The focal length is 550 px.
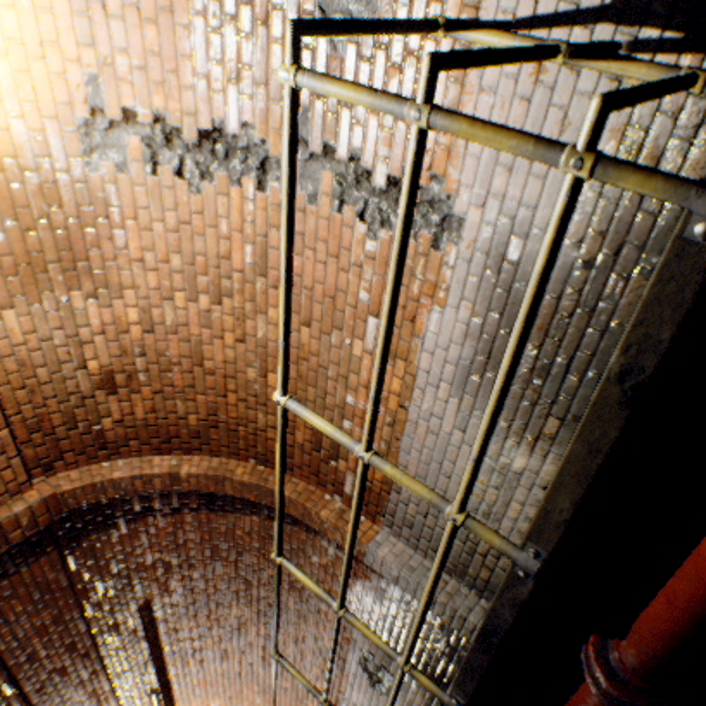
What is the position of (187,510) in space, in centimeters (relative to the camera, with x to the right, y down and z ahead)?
(-177, 171, 579)

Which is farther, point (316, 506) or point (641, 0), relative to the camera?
point (316, 506)

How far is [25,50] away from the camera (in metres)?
3.36

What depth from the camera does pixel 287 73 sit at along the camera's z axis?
1.81 meters

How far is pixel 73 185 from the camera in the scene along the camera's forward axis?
3.81 m

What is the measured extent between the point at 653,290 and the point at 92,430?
476 cm

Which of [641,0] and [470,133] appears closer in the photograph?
[470,133]

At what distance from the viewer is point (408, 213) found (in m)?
1.72

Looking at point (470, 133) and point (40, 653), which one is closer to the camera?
point (470, 133)

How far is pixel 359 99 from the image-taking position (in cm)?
167

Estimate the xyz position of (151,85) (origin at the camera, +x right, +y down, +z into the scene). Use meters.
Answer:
(-1.23, -1.60, 3.57)

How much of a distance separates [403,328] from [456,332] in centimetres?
41

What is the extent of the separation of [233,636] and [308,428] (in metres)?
4.30

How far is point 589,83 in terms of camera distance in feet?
8.42

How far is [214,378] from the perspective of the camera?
4808 millimetres

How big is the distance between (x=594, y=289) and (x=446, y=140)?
111cm

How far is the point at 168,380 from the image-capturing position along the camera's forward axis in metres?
4.82

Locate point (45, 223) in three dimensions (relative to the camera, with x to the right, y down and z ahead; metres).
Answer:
(-2.08, -0.85, 3.88)

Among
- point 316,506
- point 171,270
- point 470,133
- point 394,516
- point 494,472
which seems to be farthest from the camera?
point 316,506

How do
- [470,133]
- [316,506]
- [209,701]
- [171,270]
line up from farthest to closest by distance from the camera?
[209,701] > [316,506] > [171,270] > [470,133]

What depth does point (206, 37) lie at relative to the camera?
3416 mm

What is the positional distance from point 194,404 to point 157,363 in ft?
1.70

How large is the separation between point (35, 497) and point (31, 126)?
2972 mm
